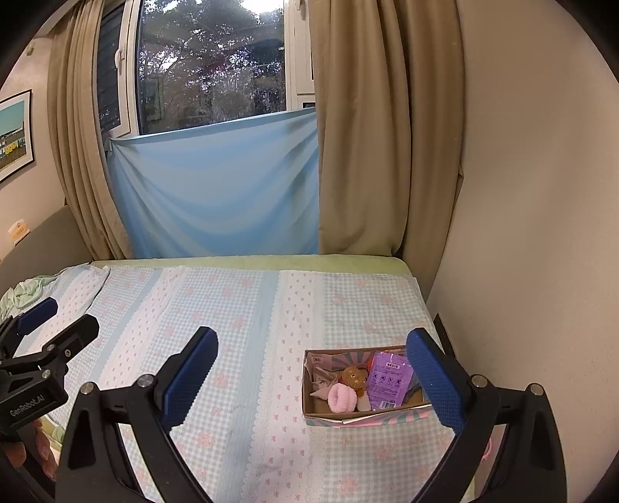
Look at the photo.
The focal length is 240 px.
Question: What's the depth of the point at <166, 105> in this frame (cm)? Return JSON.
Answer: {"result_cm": 85.6}

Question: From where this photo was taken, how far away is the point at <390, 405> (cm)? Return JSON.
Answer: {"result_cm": 47.6}

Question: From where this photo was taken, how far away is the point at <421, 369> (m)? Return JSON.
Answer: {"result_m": 0.095}

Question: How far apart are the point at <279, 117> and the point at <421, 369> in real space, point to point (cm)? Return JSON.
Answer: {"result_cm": 108.8}

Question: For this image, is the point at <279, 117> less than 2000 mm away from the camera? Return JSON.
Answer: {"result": true}

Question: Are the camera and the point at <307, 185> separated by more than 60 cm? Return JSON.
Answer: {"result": true}

